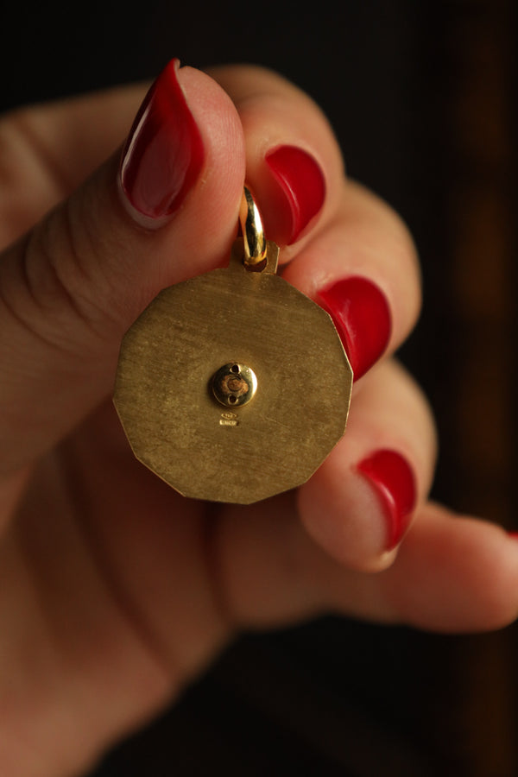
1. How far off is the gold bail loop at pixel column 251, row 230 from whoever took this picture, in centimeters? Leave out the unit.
12.1
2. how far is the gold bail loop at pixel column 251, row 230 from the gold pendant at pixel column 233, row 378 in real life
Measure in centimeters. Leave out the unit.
1.6
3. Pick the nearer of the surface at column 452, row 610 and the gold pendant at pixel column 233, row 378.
gold pendant at pixel column 233, row 378
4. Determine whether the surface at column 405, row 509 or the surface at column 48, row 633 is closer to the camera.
surface at column 405, row 509
